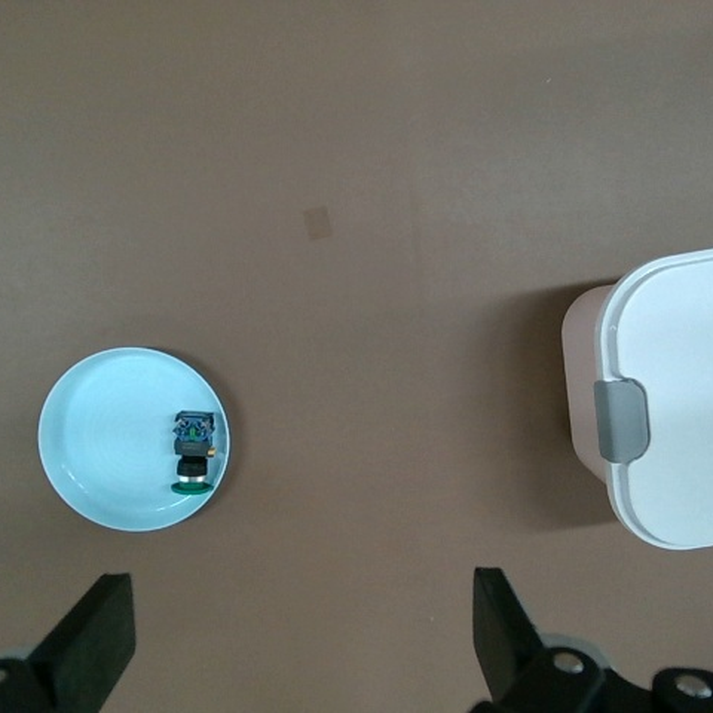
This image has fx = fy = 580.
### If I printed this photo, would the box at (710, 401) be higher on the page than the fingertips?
yes

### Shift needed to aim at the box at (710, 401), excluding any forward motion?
29.8 centimeters right / 0.7 centimeters up

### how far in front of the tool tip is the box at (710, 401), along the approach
28.6 centimeters

